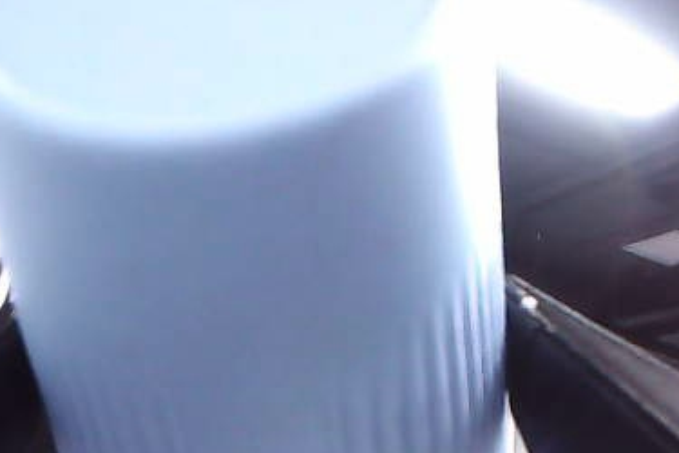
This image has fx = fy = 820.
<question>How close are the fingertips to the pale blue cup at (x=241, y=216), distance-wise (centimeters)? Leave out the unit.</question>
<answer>5.8</answer>
